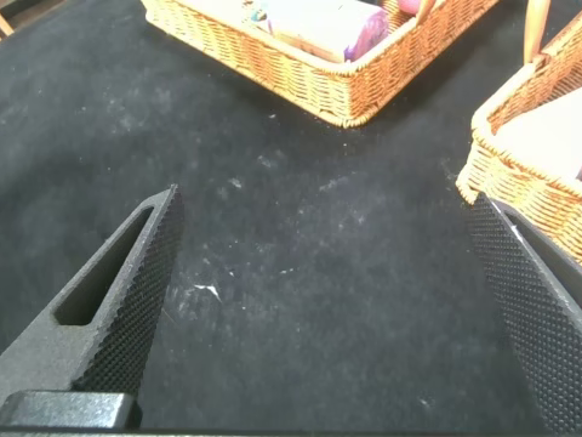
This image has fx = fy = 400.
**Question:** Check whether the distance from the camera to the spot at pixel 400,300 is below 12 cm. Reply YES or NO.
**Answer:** NO

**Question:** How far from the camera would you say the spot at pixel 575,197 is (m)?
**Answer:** 0.233

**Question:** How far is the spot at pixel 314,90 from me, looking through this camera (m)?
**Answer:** 0.374

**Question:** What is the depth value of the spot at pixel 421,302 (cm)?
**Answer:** 27.4

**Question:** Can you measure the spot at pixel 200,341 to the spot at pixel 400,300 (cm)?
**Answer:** 14.9

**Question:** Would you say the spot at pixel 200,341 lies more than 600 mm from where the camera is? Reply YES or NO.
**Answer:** NO

